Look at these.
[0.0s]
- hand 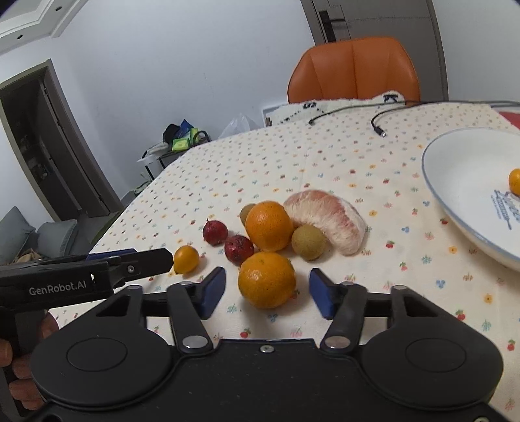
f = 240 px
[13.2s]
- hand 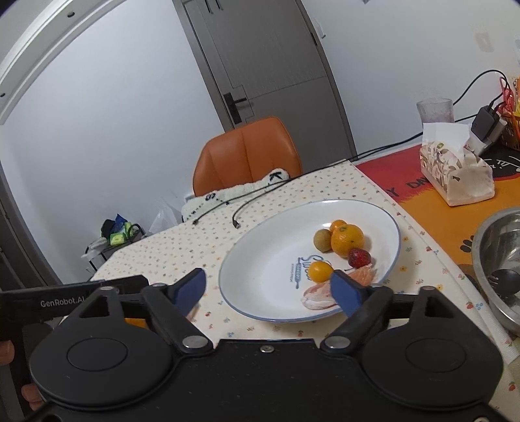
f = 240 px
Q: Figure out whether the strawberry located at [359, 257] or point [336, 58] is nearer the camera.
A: strawberry located at [359, 257]
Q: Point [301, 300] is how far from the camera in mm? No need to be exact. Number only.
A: 226
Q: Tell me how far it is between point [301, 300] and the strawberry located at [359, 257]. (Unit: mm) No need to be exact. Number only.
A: 73
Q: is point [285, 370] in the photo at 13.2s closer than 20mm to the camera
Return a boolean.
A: false
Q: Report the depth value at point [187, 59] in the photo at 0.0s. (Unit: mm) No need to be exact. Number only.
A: 1504
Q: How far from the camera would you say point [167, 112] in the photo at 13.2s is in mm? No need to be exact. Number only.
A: 1585
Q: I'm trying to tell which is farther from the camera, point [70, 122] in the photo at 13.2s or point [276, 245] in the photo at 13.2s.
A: point [70, 122] in the photo at 13.2s
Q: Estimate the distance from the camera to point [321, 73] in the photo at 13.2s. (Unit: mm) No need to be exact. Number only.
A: 1526
